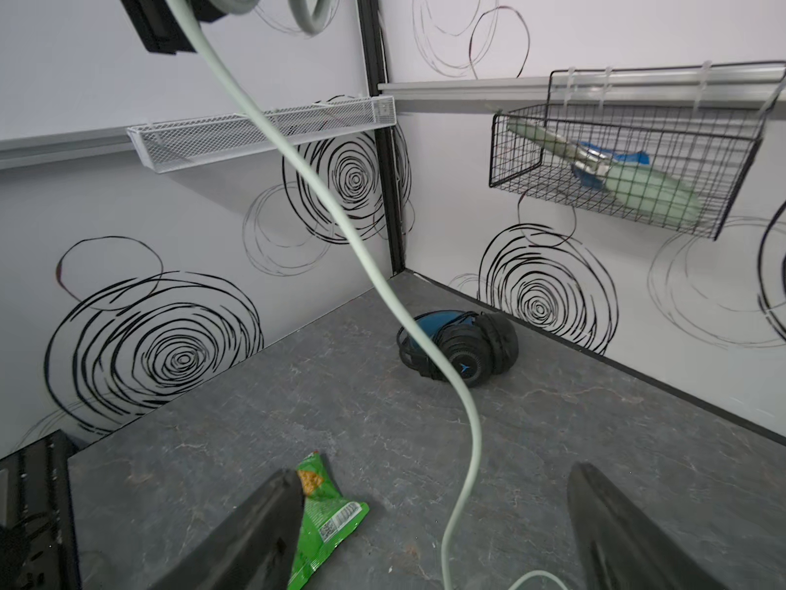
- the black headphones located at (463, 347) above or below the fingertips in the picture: above
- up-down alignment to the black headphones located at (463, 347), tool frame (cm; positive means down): +22
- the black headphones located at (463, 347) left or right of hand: right
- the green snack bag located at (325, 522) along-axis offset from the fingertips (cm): 16
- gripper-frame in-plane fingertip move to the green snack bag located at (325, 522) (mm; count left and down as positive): +119, +293
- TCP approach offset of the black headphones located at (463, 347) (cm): 37
